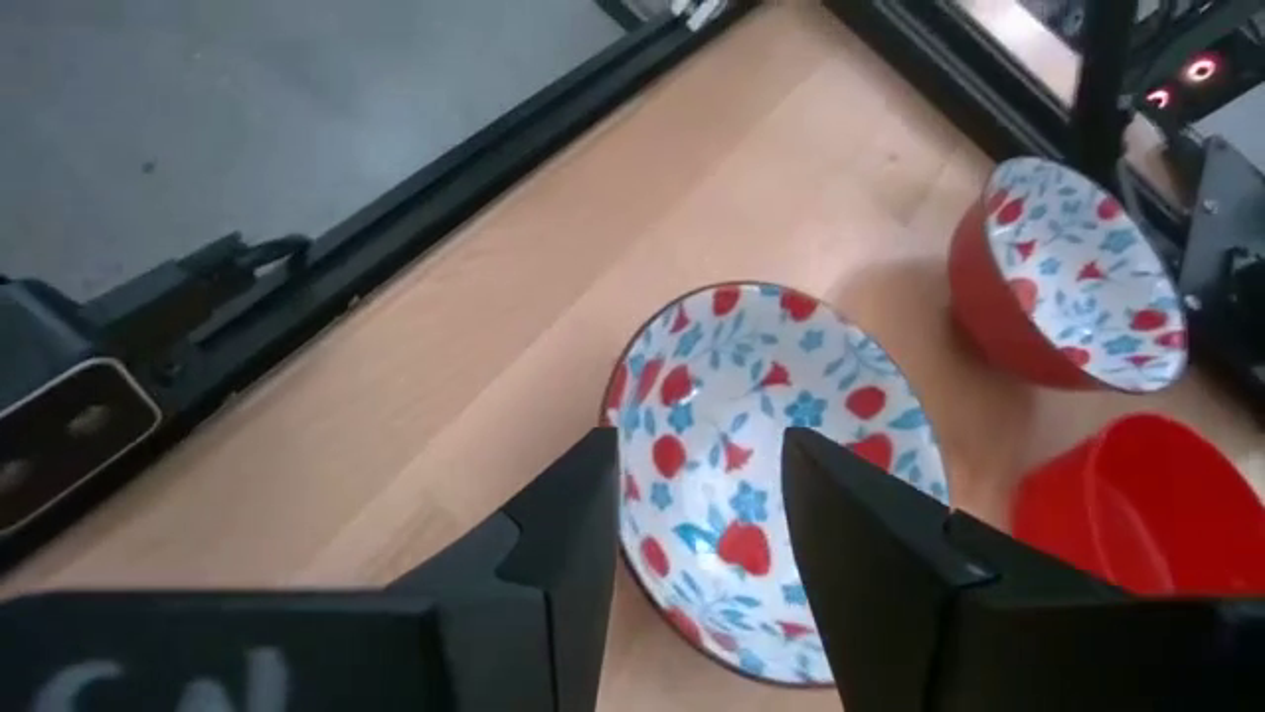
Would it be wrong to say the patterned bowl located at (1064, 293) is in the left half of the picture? yes
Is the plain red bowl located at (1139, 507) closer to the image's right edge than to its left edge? yes
